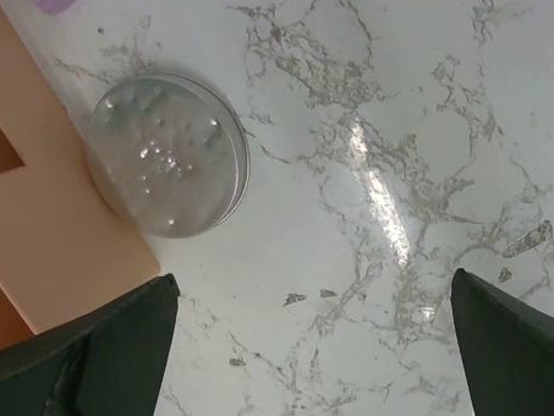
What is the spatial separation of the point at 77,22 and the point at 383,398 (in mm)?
262

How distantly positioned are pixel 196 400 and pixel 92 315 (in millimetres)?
231

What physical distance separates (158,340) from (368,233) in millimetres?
137

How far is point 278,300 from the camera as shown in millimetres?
272

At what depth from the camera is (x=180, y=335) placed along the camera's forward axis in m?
0.301

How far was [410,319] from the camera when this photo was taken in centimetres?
25.2

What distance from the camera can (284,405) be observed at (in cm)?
29.8

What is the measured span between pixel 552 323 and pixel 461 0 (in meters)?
0.150

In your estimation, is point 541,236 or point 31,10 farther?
point 31,10

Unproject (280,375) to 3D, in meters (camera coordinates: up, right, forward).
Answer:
(-0.102, 0.002, 0.290)

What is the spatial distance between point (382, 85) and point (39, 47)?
178 millimetres

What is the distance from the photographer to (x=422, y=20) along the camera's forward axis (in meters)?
0.203

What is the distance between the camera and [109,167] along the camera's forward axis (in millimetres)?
258

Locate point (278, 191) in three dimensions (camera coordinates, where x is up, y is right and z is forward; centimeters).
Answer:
(0.8, 0.1, 24.9)

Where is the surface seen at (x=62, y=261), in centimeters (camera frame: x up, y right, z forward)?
(-2.5, -9.9, 22.9)

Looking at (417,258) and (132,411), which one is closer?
(132,411)

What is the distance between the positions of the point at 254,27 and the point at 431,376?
0.673ft

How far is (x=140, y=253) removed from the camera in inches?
10.89

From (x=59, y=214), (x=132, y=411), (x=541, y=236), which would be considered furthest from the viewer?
(x=59, y=214)

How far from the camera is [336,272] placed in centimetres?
25.5

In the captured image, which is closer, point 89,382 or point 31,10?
point 89,382

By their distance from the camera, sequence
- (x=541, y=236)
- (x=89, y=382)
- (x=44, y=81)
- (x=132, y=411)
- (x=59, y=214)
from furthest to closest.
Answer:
(x=44, y=81), (x=59, y=214), (x=541, y=236), (x=132, y=411), (x=89, y=382)

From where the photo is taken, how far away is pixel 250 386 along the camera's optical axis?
0.300m
